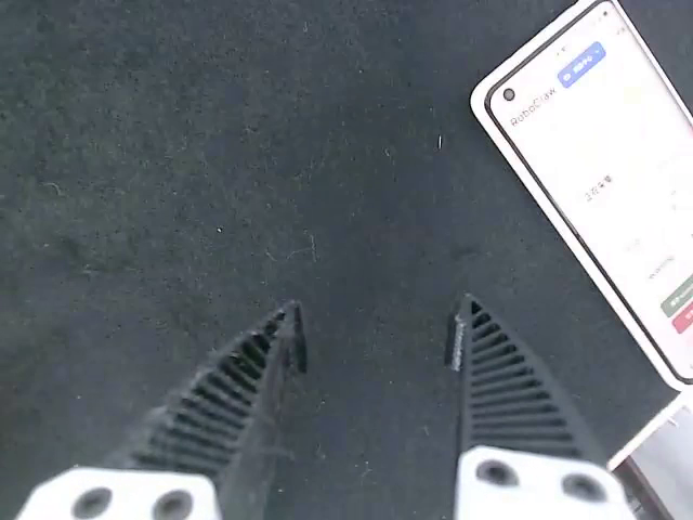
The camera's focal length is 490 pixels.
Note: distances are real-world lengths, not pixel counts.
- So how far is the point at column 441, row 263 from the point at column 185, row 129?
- 10.7 cm
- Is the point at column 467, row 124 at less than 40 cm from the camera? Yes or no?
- Yes
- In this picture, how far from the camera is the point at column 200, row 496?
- 7.3 cm
